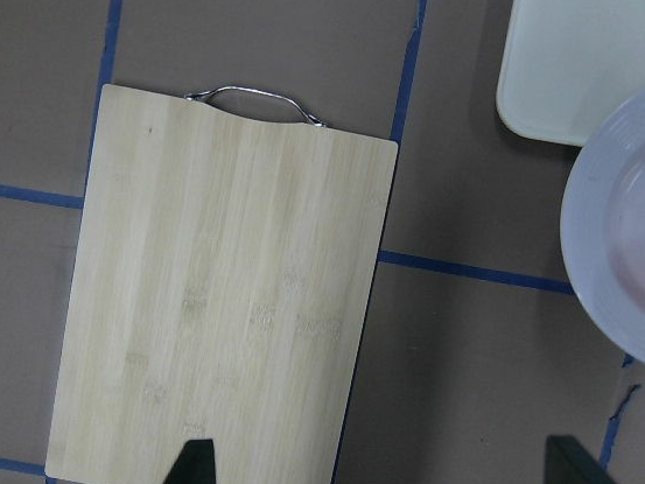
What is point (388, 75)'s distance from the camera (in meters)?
0.452

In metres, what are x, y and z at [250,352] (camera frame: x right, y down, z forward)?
(-0.061, 0.094, 0.457)

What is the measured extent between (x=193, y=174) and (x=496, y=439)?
348 mm

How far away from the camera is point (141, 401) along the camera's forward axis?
0.459m

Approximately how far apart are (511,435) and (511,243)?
17.1 centimetres

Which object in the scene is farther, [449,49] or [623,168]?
[449,49]

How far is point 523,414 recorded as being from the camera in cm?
46.9

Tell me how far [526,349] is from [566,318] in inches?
1.69

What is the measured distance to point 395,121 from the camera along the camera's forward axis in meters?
0.455

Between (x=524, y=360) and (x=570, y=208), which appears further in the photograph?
(x=524, y=360)

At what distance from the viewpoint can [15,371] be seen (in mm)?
469

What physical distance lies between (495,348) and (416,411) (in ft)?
0.288

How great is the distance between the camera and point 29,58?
1.482 feet

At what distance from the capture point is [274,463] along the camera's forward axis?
0.463m

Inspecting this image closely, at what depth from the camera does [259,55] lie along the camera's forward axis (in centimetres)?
45.1

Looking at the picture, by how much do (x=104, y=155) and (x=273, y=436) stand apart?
0.274 meters

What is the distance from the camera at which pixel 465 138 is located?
0.456 metres

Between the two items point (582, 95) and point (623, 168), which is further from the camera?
point (582, 95)

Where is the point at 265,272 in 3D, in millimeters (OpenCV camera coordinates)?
(-48, 25, 453)

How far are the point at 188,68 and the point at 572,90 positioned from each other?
1.044ft

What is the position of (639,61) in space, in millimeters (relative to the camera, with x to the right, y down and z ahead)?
(264, -151, 449)
